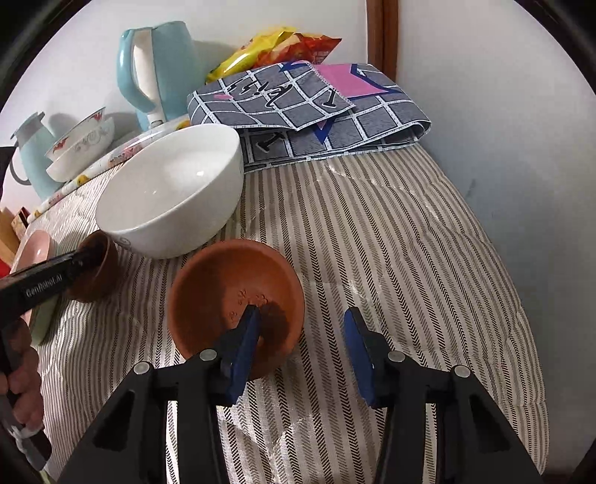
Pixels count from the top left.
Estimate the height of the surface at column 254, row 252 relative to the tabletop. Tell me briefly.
The surface at column 254, row 252 is 32 millimetres above the tabletop.
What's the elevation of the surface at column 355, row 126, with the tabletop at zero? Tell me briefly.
Measured up from the tabletop, the surface at column 355, row 126 is at 21 millimetres.
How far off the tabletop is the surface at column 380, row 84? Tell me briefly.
Measured up from the tabletop, the surface at column 380, row 84 is at 55 millimetres.
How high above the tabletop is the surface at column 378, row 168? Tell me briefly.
The surface at column 378, row 168 is 0 millimetres above the tabletop.
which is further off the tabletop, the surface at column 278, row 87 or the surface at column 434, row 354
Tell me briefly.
The one that's higher is the surface at column 278, row 87.
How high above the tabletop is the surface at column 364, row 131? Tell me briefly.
Relative to the tabletop, the height of the surface at column 364, row 131 is 20 millimetres.
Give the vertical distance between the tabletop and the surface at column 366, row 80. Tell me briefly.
Relative to the tabletop, the height of the surface at column 366, row 80 is 59 millimetres.
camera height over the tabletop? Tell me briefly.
The lens's height over the tabletop is 130 millimetres.
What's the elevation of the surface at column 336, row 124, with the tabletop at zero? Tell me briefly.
The surface at column 336, row 124 is 21 millimetres above the tabletop.
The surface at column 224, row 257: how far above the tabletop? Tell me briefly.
The surface at column 224, row 257 is 29 millimetres above the tabletop.
